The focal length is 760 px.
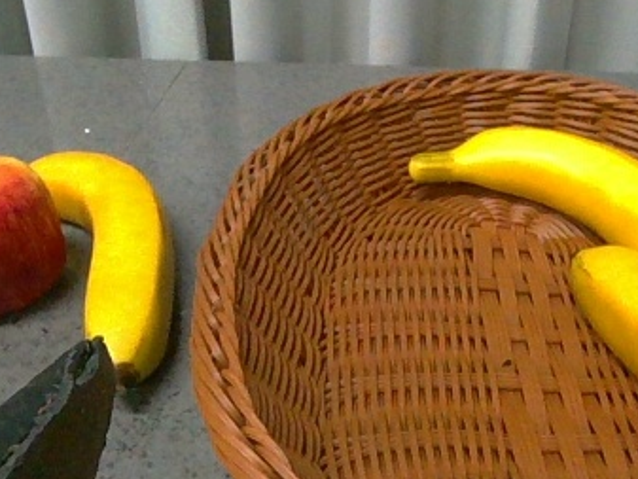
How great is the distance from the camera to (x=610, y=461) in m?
0.271

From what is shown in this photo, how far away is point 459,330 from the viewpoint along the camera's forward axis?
326 mm

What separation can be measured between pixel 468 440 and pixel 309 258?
111 mm

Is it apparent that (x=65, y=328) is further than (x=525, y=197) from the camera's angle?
No

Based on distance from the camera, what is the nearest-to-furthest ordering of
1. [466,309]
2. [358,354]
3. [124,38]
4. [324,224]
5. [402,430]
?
[402,430] → [358,354] → [466,309] → [324,224] → [124,38]

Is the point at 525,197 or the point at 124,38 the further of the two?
the point at 124,38

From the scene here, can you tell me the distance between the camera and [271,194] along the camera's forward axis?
0.327m

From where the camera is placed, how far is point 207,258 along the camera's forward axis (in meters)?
0.286

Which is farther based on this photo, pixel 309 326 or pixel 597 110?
pixel 597 110

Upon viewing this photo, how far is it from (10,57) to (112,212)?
1.136ft

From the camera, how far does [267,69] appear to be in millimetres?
610

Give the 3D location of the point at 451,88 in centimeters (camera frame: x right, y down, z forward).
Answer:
(7.3, -8.4, 41.0)

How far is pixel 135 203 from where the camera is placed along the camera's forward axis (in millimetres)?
363

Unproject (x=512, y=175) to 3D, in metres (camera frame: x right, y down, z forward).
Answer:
(0.100, -0.034, 0.387)

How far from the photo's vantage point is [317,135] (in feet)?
1.203

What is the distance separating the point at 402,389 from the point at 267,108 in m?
0.297

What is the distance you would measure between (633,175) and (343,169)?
5.57 inches

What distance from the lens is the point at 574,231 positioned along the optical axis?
380 millimetres

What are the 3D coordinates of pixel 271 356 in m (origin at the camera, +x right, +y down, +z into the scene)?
(-0.017, 0.043, 0.283)

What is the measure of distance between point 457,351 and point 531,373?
31mm

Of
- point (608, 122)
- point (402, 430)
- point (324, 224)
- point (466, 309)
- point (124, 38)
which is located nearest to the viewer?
point (402, 430)

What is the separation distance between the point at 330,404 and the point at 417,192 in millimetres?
155

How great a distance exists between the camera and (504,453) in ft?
0.897
